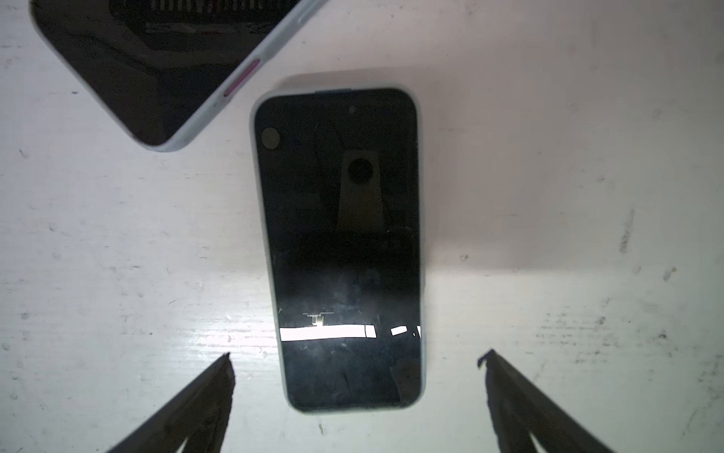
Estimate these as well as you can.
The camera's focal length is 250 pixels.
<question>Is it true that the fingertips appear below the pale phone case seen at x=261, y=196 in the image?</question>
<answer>yes</answer>
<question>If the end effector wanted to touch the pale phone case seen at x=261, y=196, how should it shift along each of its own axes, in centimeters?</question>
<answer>left 4.6 cm, up 4.6 cm and forward 4.6 cm</answer>
